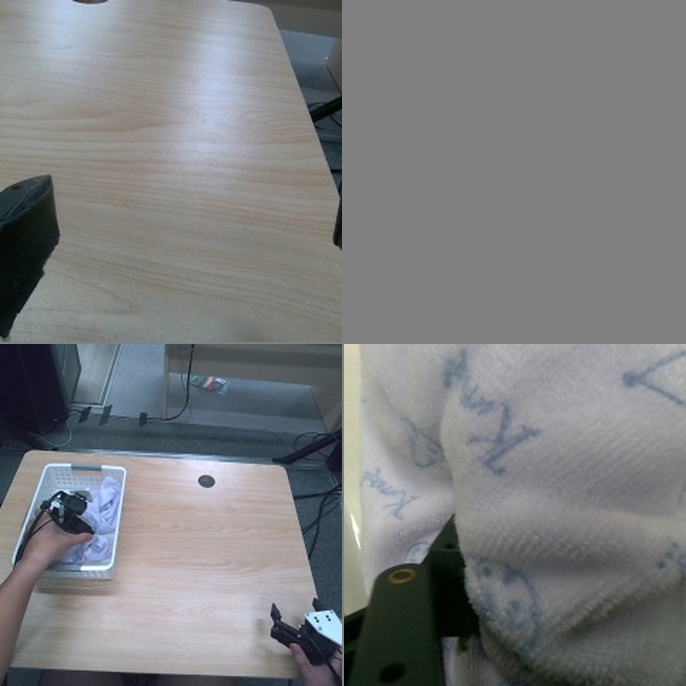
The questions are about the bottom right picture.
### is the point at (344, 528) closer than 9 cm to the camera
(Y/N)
N

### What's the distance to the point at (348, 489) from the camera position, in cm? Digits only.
13.9

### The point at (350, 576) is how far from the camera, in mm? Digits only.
130

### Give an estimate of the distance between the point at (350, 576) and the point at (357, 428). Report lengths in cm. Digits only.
6.2

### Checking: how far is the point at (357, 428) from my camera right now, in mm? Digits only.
137

